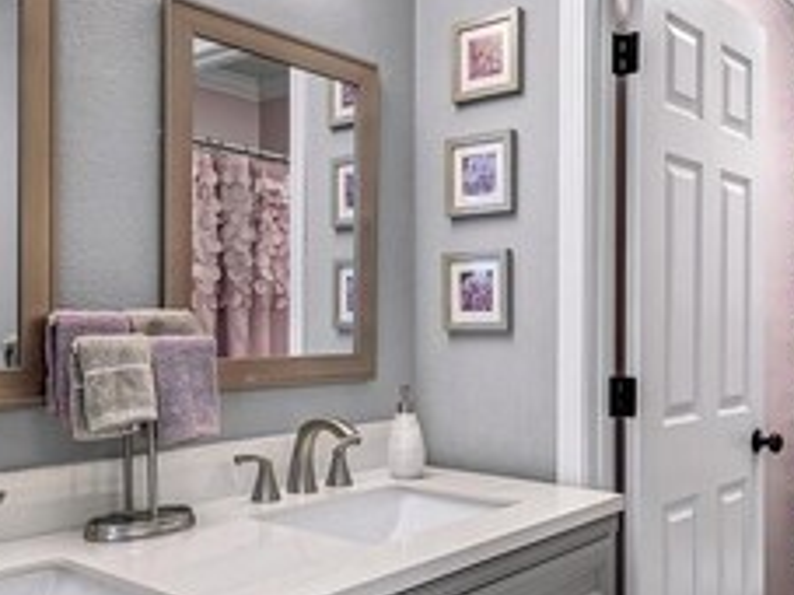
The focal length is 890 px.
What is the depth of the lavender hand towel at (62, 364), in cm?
145.7
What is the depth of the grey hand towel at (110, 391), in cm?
145.9
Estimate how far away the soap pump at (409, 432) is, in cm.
202.5
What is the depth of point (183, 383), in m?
1.581
